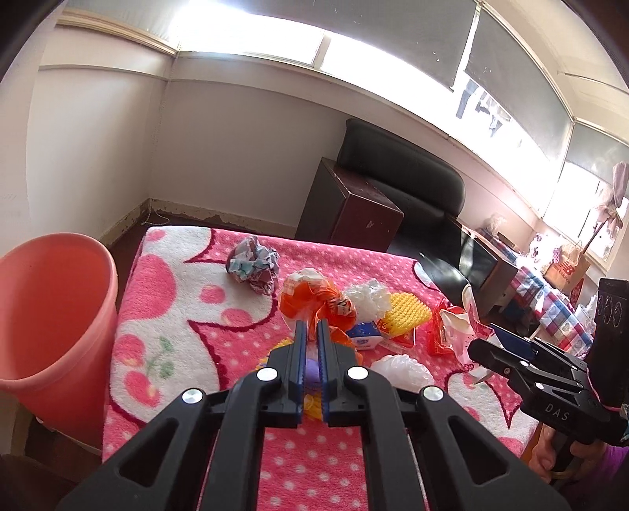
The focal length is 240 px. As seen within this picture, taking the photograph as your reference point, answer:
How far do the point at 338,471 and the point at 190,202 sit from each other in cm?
146.5

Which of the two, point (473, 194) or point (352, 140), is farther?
point (473, 194)

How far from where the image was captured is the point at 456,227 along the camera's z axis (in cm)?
106.8

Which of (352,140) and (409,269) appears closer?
(409,269)

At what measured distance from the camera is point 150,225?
44.08 inches

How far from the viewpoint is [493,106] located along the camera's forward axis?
1045 mm

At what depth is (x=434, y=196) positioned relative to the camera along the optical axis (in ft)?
3.79

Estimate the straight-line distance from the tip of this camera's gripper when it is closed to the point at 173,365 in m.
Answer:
0.14

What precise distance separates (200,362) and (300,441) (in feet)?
0.35

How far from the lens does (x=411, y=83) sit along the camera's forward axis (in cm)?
102.1

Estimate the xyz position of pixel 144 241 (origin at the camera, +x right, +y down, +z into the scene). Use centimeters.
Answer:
(-23.4, -3.4, 27.6)

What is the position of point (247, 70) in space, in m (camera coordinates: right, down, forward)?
(-0.325, -0.957, 0.866)

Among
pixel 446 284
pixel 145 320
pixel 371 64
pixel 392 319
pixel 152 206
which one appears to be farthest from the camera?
pixel 152 206

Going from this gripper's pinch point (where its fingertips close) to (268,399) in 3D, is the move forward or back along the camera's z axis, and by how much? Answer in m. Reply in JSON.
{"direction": "back", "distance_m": 0.062}

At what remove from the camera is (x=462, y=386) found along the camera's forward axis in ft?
0.82

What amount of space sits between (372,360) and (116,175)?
4.033 feet

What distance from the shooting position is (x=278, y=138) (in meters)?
1.13

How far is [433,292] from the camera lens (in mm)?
426

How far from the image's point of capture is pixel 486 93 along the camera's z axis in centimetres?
99.2

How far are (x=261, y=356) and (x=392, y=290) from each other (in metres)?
0.26

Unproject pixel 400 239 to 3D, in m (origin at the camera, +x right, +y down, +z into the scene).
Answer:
(0.394, -0.124, 1.044)

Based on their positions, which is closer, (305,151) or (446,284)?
(446,284)

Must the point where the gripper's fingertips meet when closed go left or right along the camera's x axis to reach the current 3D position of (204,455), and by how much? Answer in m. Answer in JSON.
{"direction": "left", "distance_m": 0.032}

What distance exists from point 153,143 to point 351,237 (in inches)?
48.02

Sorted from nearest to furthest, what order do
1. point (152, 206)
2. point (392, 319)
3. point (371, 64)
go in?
point (392, 319) → point (371, 64) → point (152, 206)

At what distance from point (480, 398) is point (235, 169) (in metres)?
1.37

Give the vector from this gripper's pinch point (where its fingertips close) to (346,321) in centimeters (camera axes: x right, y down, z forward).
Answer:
(2.2, 0.2, 2.7)
